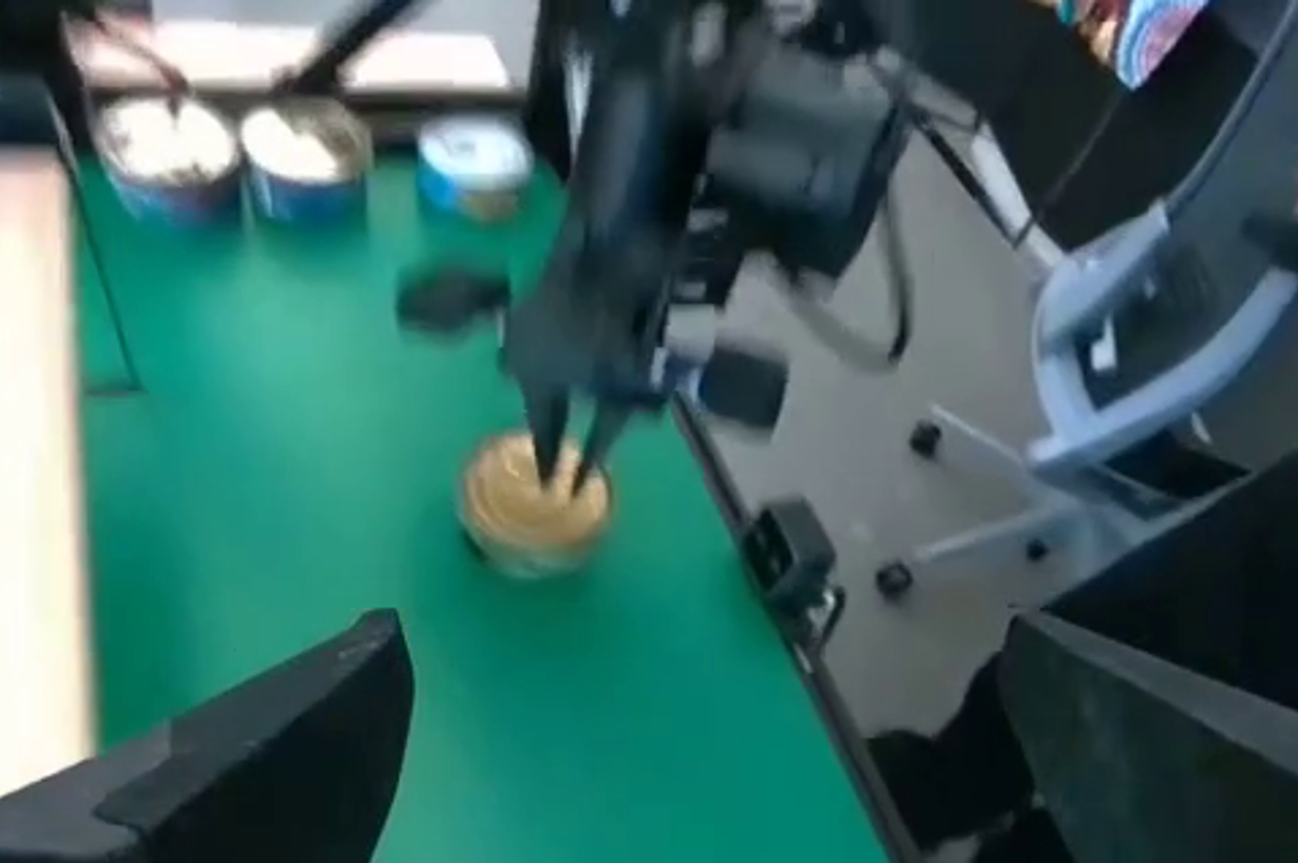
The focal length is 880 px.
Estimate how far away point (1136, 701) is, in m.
0.083
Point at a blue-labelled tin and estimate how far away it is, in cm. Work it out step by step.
Pixel: (305, 134)
Edge pixels: (248, 160), (370, 160)
Apparent size = 370 − 248 = 122 px
True size ≈ 8.0 cm
Depth = focal length × true size ÷ apparent size = 880 × 8.0 ÷ 122 = 57.7 cm
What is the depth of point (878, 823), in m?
0.445
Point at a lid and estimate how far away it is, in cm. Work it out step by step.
Pixel: (473, 150)
Edge pixels: (422, 153), (530, 153)
Apparent size = 530 − 422 = 108 px
True size ≈ 8.1 cm
Depth = focal length × true size ÷ apparent size = 880 × 8.1 ÷ 108 = 66.0 cm
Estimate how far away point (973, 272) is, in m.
2.269
